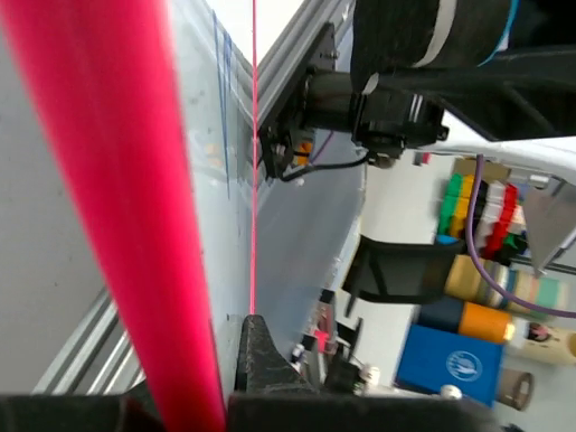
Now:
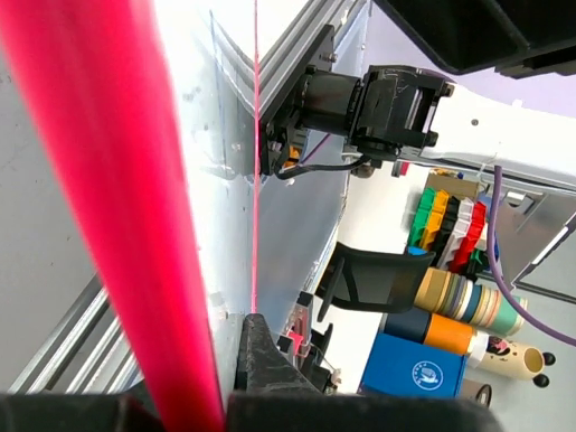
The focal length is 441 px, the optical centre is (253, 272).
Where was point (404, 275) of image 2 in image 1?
[433, 265]
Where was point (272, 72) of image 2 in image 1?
[272, 74]
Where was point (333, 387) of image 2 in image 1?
[363, 382]
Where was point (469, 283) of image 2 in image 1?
[503, 269]
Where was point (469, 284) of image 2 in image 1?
[504, 270]
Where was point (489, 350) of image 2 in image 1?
[528, 337]
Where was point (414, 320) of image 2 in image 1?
[447, 310]
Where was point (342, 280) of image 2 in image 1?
[369, 273]
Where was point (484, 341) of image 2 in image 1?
[523, 328]
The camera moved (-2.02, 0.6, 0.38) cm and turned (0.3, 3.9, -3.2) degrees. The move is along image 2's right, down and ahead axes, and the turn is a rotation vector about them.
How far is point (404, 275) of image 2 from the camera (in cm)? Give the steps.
Match in image 1: (433, 265)
Lens distortion: small
Corrected for the turn = (433, 265) rotated by (-0.3, -3.9, 3.2) degrees = (399, 276)
Shift in x = 399 - 404 = -5 px, too small to triangulate
Estimated depth: about 182.0 cm
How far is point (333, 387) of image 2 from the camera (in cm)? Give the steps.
Match in image 1: (363, 382)
Lens distortion: small
Corrected for the turn = (363, 382) rotated by (-0.3, -3.9, 3.2) degrees = (325, 388)
Shift in x = 325 - 333 = -8 px, too small to triangulate
Estimated depth: about 110.4 cm
